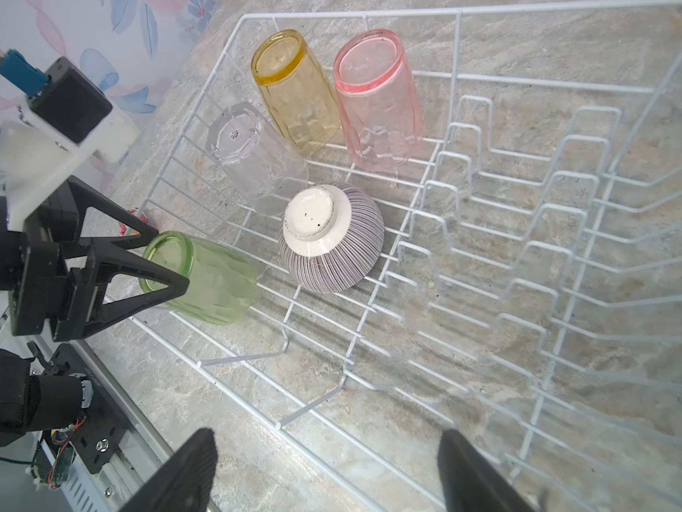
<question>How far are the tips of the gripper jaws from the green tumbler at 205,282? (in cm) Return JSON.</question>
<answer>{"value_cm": 22.6}</answer>
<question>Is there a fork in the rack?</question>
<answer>No, there is no fork in the rack.</answer>
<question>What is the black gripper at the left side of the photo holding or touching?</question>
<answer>A green glass</answer>
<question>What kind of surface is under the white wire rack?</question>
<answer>A grey-beige, stone-patterned surface</answer>
